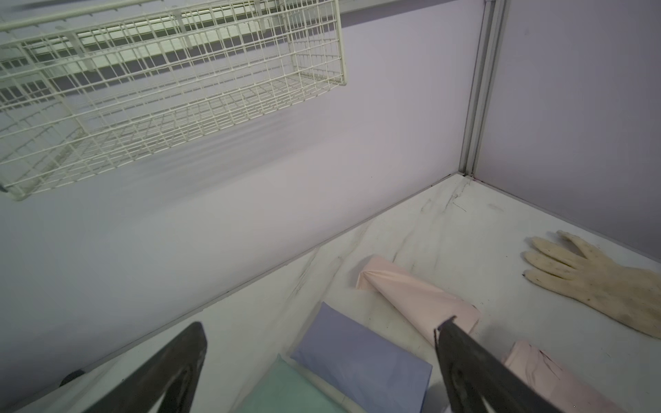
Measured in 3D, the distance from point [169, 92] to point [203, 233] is 0.210 metres.
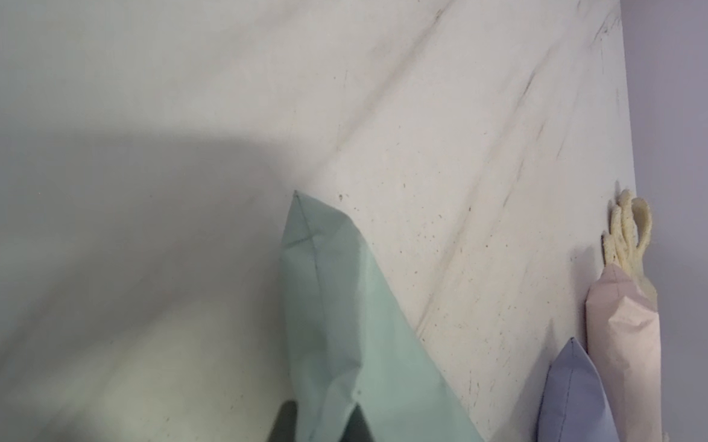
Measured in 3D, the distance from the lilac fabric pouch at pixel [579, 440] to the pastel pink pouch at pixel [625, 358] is 0.111 metres.
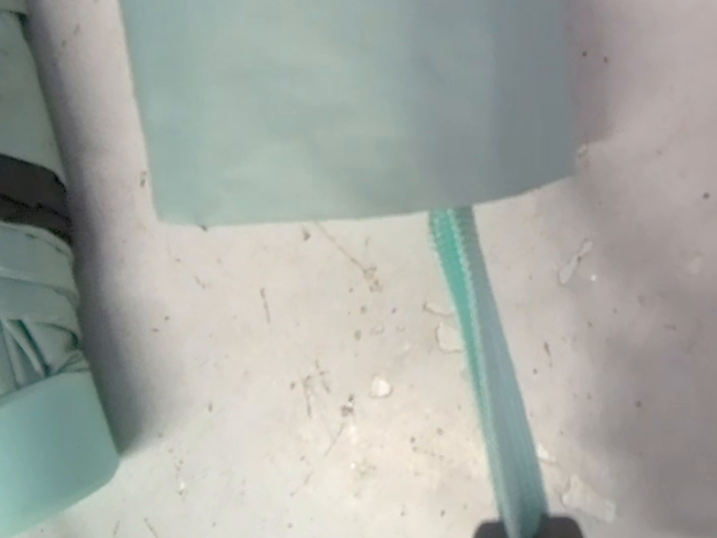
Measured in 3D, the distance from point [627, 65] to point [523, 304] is 0.043 metres.
